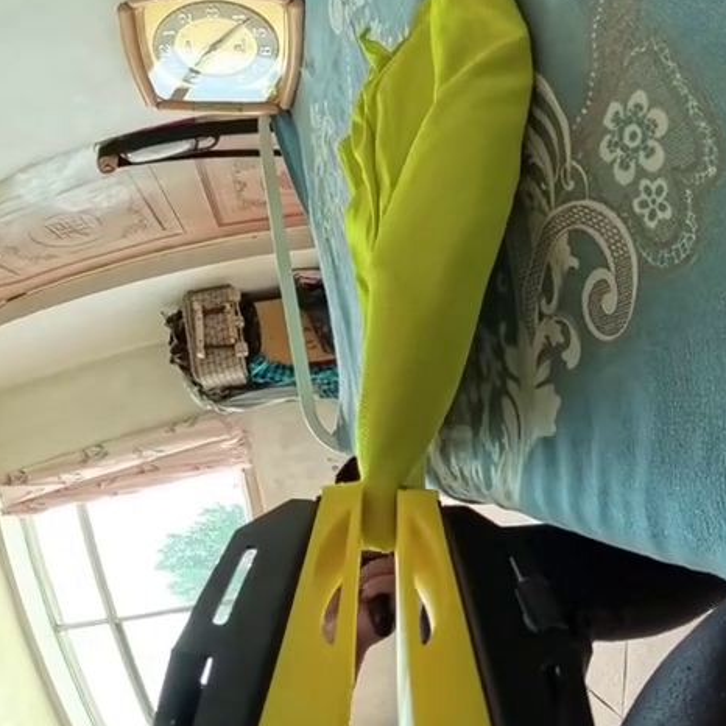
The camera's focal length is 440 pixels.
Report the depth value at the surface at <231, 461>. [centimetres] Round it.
256
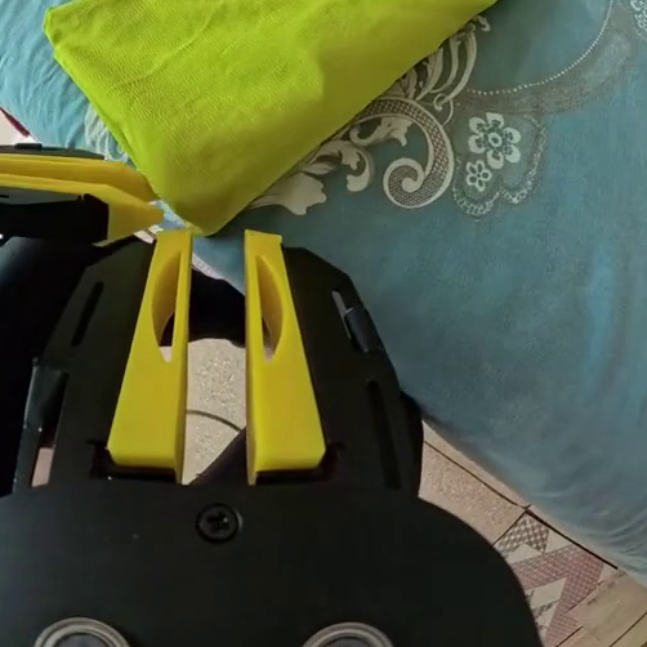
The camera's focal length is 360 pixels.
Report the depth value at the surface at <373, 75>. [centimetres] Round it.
17
